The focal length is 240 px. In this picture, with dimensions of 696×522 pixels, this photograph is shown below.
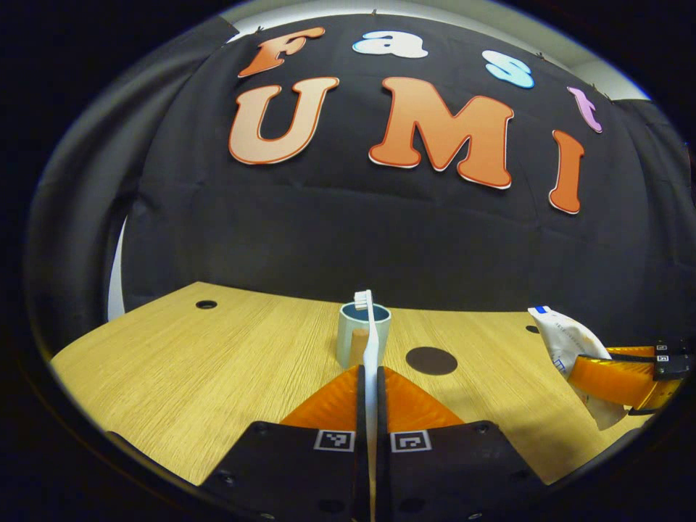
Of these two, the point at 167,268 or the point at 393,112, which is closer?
the point at 393,112

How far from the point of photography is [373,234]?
569mm

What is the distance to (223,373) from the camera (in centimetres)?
27.5

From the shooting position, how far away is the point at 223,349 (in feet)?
1.11

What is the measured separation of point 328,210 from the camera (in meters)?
0.56

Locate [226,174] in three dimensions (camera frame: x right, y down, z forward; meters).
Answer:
(-0.347, -0.277, 0.550)

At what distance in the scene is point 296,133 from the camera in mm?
506

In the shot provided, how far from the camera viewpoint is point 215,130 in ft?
1.69

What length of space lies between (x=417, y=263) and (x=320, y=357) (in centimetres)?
36.2

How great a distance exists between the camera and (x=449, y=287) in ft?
1.94

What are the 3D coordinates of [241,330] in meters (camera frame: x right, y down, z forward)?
(-0.218, 0.155, 0.413)

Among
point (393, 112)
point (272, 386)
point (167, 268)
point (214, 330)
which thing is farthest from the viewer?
point (167, 268)

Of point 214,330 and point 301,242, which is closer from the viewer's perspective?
point 214,330

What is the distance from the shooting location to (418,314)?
1.848ft

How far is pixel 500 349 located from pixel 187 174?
38.71 inches

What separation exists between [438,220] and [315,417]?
559mm

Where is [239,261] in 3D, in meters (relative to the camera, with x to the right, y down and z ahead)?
(-0.311, 0.000, 0.613)

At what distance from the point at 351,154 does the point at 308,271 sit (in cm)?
35.8

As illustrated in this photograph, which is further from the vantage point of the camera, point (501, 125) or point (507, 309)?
point (507, 309)

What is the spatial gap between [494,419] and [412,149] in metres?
0.63

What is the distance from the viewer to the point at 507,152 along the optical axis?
1.460ft

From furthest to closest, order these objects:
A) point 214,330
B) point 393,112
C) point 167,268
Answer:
point 167,268 > point 393,112 > point 214,330

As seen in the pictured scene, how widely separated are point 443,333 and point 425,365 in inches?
5.61
